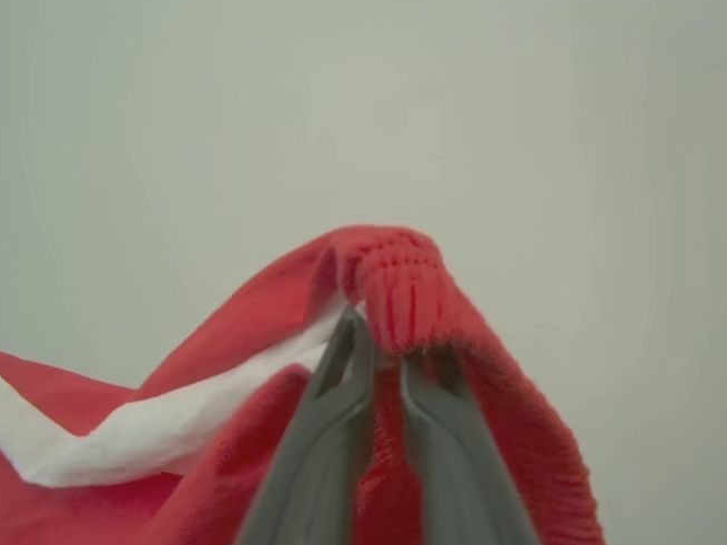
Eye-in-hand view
[request] is the spot at (628,60) closer than 17 cm to the camera
Answer yes or no.
[reply] no
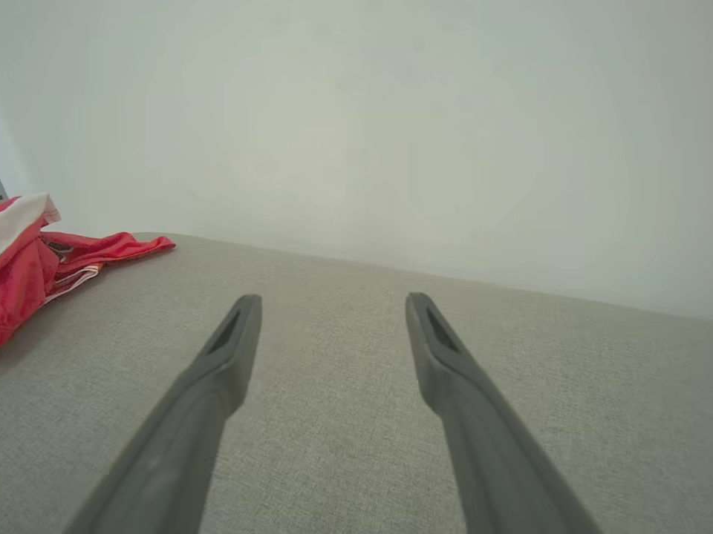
[request] is the spot at (119,279) closer than 20 cm to the camera
Answer yes or no.
[reply] no
